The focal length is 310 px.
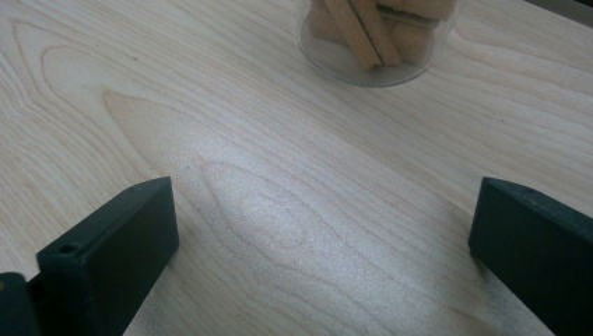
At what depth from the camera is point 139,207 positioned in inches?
2.64

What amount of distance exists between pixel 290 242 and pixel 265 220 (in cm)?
1.2

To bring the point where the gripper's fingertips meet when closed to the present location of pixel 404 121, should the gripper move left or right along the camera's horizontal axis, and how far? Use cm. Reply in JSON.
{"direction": "right", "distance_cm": 3.6}

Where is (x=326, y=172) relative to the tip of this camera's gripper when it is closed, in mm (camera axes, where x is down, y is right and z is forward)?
(-5, 3, 4)

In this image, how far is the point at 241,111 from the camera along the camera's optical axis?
12.9 centimetres

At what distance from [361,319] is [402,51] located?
0.098 meters

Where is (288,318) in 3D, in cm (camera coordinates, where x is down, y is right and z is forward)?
(4.6, -0.2, 9.4)

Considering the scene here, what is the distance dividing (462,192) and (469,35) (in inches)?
3.39

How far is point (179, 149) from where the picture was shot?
0.397ft

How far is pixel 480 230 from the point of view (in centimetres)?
8.3

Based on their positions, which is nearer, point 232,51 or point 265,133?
point 265,133

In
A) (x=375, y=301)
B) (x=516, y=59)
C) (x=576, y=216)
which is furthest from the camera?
(x=516, y=59)

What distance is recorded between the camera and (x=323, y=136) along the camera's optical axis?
12.3 centimetres

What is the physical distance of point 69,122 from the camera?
5.01 inches

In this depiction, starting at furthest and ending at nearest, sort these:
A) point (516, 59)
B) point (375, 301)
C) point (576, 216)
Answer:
point (516, 59)
point (375, 301)
point (576, 216)

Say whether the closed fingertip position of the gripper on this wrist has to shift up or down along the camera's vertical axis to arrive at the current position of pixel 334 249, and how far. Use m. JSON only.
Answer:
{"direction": "down", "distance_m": 0.021}

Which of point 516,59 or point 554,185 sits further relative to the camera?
point 516,59

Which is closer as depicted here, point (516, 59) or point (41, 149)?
point (41, 149)

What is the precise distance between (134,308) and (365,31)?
0.369ft

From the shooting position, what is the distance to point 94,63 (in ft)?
0.467

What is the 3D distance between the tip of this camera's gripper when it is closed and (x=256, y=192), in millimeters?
24

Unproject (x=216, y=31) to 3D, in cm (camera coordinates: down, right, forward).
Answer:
(-6.8, -4.0, 15.1)

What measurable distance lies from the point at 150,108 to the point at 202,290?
3.13 inches

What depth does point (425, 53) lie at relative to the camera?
12.3cm

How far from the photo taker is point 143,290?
0.225 ft

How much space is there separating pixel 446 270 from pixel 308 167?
0.059 m

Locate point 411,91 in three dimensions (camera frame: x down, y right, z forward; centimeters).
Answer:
(-3.4, 5.1, 13.3)
